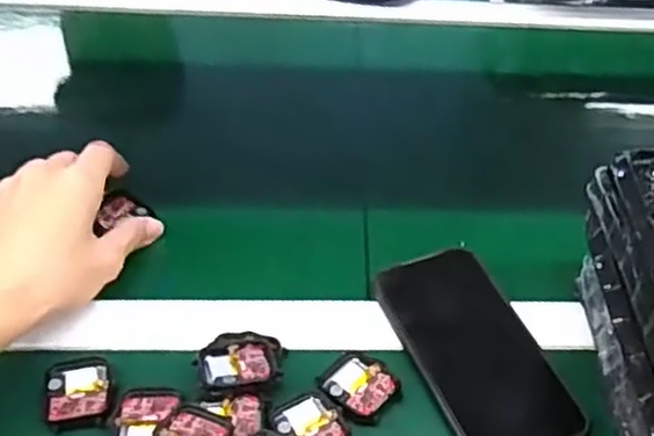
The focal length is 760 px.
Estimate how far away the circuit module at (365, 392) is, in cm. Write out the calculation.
Opposite edges: (337, 362), (385, 408)
Physical size ≈ 4.0 cm
Apparent size = √((385 − 337)² + (408 − 362)²) = 66 px
Distance = focal length × physical size / apparent size = 760 × 4.0 / 66 = 46.1 cm
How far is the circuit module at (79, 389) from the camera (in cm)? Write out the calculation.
Opposite edges: (79, 357), (79, 427)
Physical size ≈ 4.0 cm
Apparent size = 427 − 357 = 70 px
Distance = focal length × physical size / apparent size = 760 × 4.0 / 70 = 43.4 cm
